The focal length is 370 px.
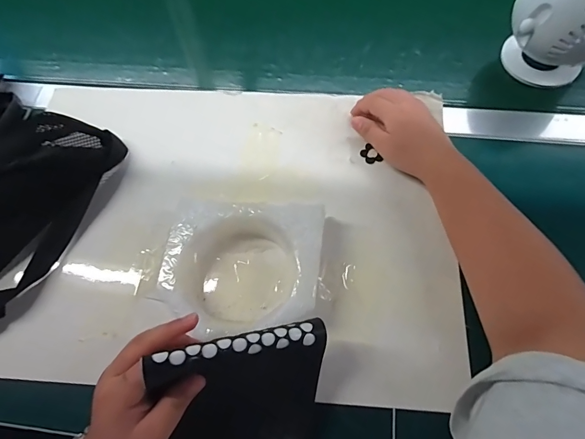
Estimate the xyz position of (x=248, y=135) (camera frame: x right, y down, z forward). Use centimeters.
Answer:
(-5.3, -10.1, 44.9)

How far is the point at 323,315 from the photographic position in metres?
0.357

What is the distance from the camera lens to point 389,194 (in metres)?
0.402

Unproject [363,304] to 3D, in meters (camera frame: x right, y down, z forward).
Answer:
(0.069, 0.082, 0.359)

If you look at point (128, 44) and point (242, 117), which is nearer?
point (242, 117)

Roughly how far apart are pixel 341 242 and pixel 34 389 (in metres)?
0.325

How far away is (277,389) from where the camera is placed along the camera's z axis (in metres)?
0.351

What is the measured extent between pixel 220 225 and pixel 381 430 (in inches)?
9.27

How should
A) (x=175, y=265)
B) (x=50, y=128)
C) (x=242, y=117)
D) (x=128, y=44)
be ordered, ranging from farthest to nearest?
(x=128, y=44) > (x=242, y=117) > (x=50, y=128) > (x=175, y=265)

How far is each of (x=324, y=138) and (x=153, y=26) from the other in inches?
28.82

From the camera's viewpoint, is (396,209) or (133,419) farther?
(396,209)

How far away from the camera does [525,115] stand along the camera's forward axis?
0.524m

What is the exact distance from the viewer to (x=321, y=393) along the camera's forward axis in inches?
13.12

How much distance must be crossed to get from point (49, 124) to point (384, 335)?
0.412 metres

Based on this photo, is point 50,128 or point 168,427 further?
point 50,128

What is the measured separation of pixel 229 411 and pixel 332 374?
0.101 metres

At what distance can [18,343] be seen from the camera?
36.5cm

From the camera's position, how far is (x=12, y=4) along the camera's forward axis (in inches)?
28.94

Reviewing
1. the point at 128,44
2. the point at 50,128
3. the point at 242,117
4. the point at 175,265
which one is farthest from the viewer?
the point at 128,44

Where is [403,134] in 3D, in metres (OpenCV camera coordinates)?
(0.118, -0.091, 0.396)

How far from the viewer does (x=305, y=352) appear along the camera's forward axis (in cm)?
35.6

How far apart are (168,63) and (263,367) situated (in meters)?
0.911

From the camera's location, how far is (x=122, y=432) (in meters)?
0.265
